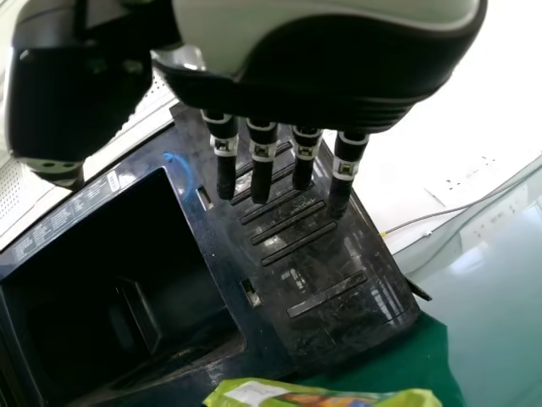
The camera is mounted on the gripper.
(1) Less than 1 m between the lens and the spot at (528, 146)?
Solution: yes
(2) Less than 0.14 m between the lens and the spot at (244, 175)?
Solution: no
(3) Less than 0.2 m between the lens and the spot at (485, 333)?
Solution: no
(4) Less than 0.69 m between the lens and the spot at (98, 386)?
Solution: yes
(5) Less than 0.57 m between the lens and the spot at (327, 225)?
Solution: yes
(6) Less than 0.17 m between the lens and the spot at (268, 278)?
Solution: no
